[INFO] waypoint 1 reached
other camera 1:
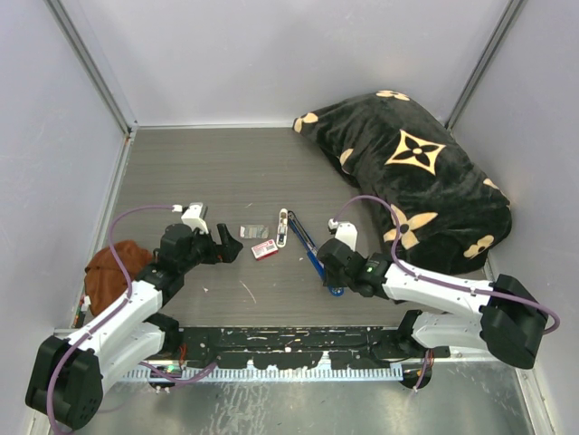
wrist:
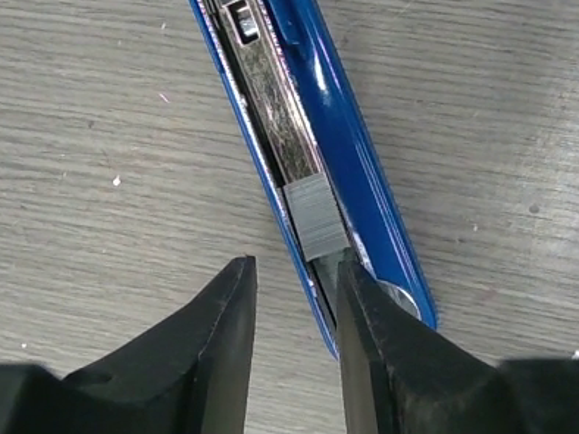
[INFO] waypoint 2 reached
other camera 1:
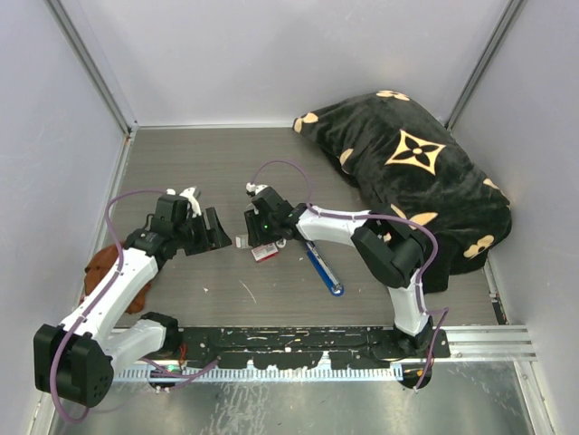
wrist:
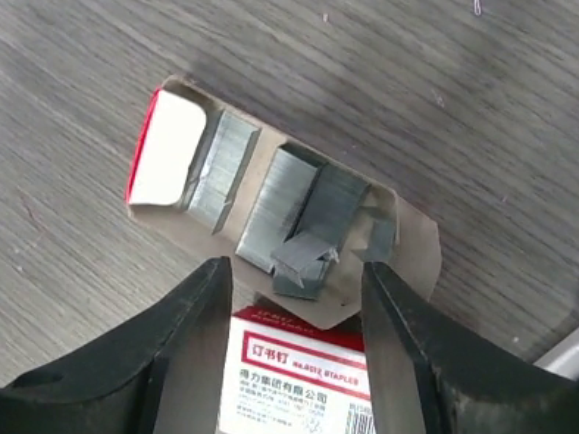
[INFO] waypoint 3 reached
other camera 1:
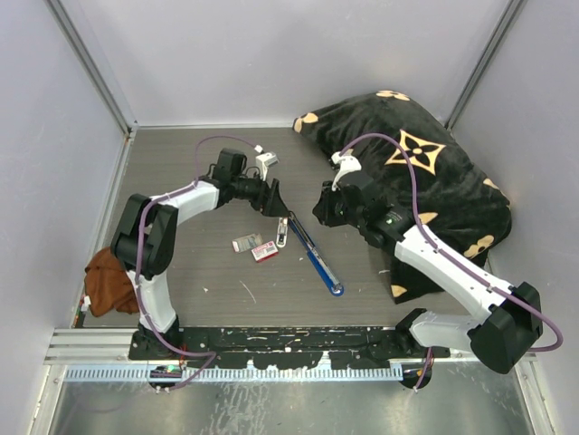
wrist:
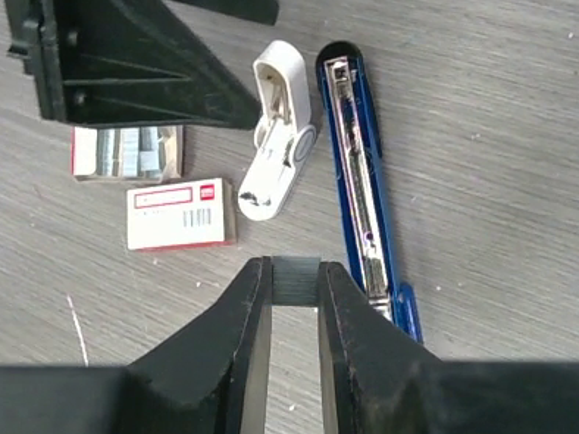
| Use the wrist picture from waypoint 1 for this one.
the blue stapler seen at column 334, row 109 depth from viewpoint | 16.5 centimeters. |
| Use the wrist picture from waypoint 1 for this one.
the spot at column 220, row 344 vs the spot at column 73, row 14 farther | The spot at column 73, row 14. |
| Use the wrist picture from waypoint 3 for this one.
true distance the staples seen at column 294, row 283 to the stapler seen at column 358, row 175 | 17.0 centimeters. |
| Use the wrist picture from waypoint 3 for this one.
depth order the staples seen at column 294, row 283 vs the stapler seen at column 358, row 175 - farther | The stapler. |
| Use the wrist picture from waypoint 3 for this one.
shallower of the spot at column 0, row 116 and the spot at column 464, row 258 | The spot at column 464, row 258. |
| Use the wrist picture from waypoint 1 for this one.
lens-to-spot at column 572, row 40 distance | 15.6 centimeters. |
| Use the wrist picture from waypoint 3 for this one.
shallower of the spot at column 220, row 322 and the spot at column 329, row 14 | The spot at column 220, row 322. |
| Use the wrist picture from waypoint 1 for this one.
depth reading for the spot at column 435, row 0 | 15.9 centimeters. |
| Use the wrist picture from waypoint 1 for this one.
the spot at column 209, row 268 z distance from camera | 19.6 centimeters. |
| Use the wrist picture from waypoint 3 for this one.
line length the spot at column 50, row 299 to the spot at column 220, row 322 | 34.6 centimeters. |
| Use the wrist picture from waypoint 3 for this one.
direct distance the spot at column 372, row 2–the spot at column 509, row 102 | 9.9 centimeters. |
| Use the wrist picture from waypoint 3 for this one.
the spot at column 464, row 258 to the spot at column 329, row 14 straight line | 16.5 centimeters. |
